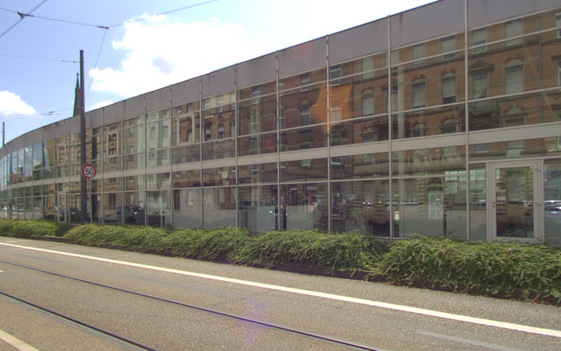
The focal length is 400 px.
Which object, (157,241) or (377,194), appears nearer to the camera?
(157,241)

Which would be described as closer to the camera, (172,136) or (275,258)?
(275,258)

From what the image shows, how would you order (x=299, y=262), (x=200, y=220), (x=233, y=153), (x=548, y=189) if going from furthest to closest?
1. (x=200, y=220)
2. (x=233, y=153)
3. (x=548, y=189)
4. (x=299, y=262)

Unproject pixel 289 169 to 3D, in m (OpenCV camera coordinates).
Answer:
(0.42, -0.26, 19.63)

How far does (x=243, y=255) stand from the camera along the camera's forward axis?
387 inches

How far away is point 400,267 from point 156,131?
16.0m

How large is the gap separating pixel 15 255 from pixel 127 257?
11.6 feet

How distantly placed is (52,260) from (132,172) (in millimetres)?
11190

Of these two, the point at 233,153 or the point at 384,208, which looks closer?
the point at 233,153

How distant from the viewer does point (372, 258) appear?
8347 millimetres

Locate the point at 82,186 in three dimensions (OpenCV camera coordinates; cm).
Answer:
(-1211, 66, 2359)

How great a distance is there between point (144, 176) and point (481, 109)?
1852 cm

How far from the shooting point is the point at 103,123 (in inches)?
907

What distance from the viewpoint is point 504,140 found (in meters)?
11.2

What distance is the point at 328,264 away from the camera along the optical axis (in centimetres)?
845

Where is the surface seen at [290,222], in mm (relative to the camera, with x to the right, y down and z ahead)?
(361, 1745, 15484)

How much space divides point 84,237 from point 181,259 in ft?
20.7

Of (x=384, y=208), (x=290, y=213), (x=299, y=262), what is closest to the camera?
(x=299, y=262)

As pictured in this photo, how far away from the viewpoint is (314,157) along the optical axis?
47.6ft

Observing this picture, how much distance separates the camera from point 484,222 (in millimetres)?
12230

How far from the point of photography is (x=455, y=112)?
78.4ft

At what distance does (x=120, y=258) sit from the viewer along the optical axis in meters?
10.9

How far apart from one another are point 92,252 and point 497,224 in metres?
12.0
